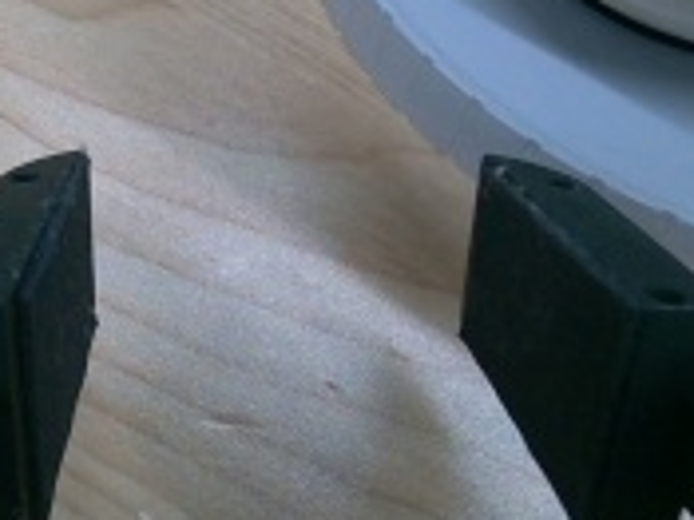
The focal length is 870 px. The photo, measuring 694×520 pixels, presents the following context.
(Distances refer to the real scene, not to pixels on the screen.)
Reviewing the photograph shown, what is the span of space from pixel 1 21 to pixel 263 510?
93 millimetres

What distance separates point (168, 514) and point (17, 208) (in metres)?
0.05

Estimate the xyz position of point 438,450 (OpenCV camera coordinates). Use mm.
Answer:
(12, 25, 120)

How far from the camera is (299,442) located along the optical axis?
4.63 inches

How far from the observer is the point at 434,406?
0.403 ft

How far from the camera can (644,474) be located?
0.272ft

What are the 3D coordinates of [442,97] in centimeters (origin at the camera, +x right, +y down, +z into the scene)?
(1.4, -2.5, 13.4)

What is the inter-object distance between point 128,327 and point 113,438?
0.02m

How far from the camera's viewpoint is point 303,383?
121mm

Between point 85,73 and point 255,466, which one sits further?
point 85,73

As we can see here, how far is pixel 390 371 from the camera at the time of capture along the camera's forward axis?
4.88 inches

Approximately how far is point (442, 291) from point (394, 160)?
0.02 m

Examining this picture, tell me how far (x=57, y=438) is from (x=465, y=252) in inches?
2.83

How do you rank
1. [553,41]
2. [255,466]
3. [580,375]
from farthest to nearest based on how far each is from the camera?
[553,41]
[255,466]
[580,375]

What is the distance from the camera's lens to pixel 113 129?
13.5 centimetres

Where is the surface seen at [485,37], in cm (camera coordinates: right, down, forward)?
(2.1, -3.4, 13.6)

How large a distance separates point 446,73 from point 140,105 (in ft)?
0.16

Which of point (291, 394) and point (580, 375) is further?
point (291, 394)

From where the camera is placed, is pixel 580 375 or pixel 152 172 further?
pixel 152 172

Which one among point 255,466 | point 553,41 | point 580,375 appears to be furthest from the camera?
point 553,41

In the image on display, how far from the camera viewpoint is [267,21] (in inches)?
5.86

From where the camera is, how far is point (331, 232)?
0.13m

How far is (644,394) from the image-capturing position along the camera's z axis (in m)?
0.08
